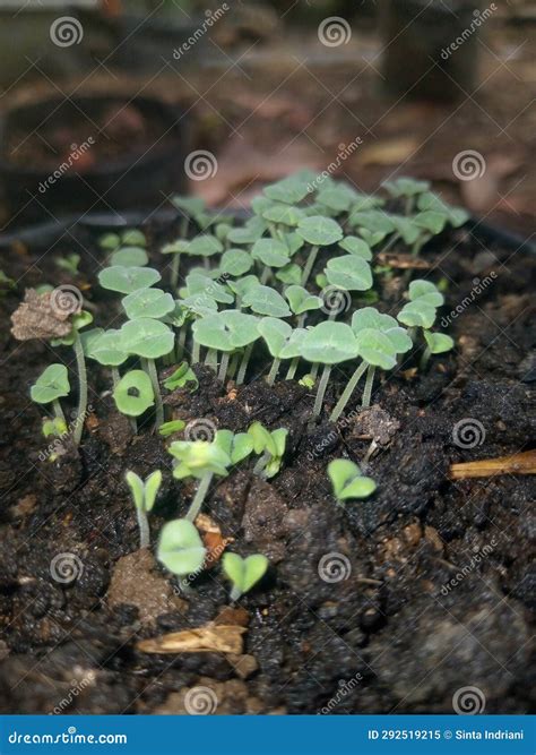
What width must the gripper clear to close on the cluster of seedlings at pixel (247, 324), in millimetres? 78 mm.
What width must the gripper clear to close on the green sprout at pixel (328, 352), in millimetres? 8 mm.
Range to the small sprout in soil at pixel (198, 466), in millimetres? 159 mm.
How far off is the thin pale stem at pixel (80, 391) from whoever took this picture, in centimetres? 18.2 cm.
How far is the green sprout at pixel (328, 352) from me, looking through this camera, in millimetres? 169 mm.
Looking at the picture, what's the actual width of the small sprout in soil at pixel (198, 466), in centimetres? 0.8 cm.
